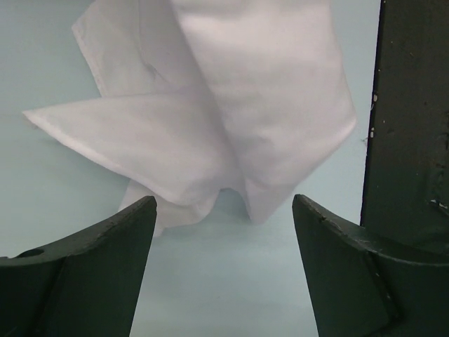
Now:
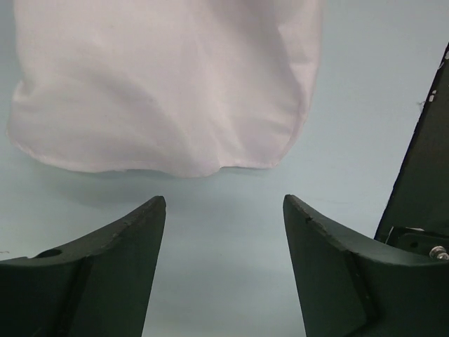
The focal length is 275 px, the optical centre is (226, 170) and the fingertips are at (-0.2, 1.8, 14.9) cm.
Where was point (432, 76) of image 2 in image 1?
[367, 117]
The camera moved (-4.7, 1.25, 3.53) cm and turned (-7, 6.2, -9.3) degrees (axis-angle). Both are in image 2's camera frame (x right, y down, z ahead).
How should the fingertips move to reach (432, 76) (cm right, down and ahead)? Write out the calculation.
Match in image 1: (367, 117)
Lens distortion: small
With the camera's turn undone = (367, 117) rotated by (7, -6.2, 9.3) degrees = (343, 106)
Parallax in x = 343 - 432 = -89 px
Pixels from centre = 343 - 226 = 117 px
Depth = (focal length * move right - pixels from centre * move ahead) / parallax = (275 * (-4.7) - 117 * 3.53) / (-89) = (-1292.5 - 413.01) / (-89) = -1705.51 / (-89) = 19.2 cm
Right of the camera ~ 14.6 cm
Down from the camera ~ -6.6 cm
Offset = (right, down, depth) - fingertips = (14.6, -6.6, 19.2) - (-0.2, 1.8, 14.9) = (14.8, -8.4, 4.3) cm
Between the fingers? no
